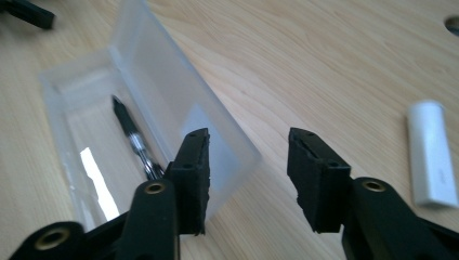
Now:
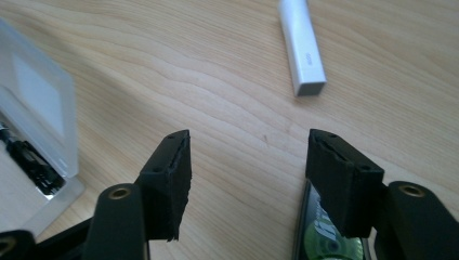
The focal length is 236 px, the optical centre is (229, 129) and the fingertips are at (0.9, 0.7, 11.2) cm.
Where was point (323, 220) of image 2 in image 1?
out of view
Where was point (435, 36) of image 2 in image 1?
out of view
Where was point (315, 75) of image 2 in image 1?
[447, 196]
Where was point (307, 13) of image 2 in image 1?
[444, 127]
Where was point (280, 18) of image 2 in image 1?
[409, 120]
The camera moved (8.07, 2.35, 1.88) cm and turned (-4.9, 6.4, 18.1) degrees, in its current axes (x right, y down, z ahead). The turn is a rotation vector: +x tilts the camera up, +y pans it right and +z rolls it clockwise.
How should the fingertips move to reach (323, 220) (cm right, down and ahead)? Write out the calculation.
Match in image 1: out of view, so can't triangulate
Depth ≈ 13.5 cm
Right of the camera = (x − centre x) × depth / focal length = (323 − 229) × 13.5 / 236 = 5.4 cm
Down from the camera = (y − centre y) × depth / focal length = (220 − 129) × 13.5 / 236 = 5.2 cm
From the fingertips = (right, down, depth) − fingertips = (5.4, 5.2, 13.5) − (0.9, 0.7, 11.2) = (4.5, 4.5, 2.3) cm
Is that point where the fingertips would close? no
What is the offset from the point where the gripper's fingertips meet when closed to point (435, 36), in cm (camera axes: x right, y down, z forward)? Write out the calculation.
Match in image 1: out of view, so can't triangulate
Depth ≈ 20.2 cm
Right of the camera ≈ 17.8 cm
Down from the camera ≈ -8.1 cm
From the fingertips = (right, down, depth) − fingertips = (17.8, -8.1, 20.2) − (0.9, 0.7, 11.2) = (16.9, -8.8, 9.0) cm
Is that point where the fingertips would close? no
